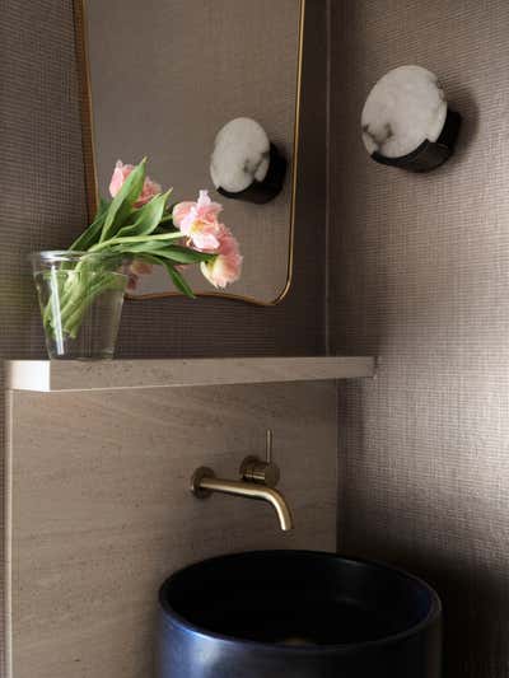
closer to camera: the brass wall-mounted faucet or the clear glass vase? the clear glass vase
To pick up the pink flower bloom at (224, 262), how wide is it across, in m? 0.05 m
what length is the sink rim
(in m) 0.37 m
Quick check: width of the clear glass vase, in m? 0.14 m
how far apart the clear glass vase at (80, 302) and the green flower stem at (135, 241)
(in m) 0.10 m
